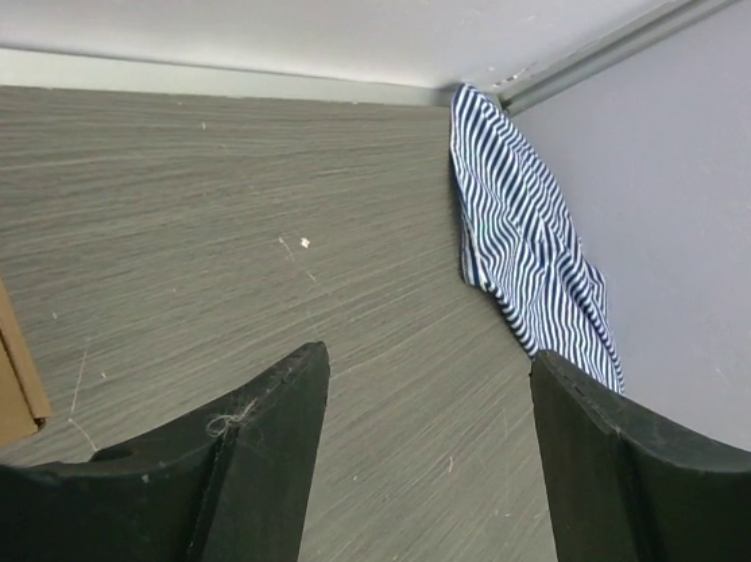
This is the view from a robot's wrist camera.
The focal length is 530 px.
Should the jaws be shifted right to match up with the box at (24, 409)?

nope

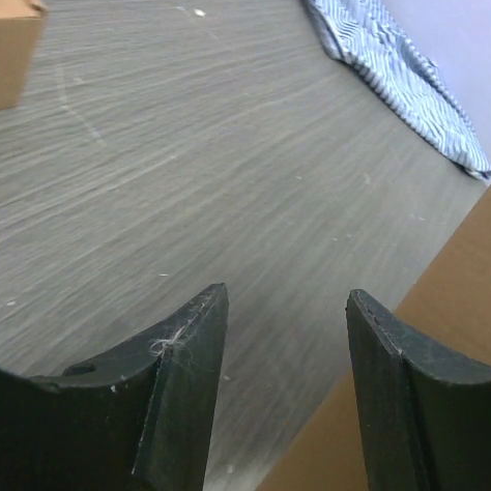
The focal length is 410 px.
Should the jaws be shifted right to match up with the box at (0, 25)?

nope

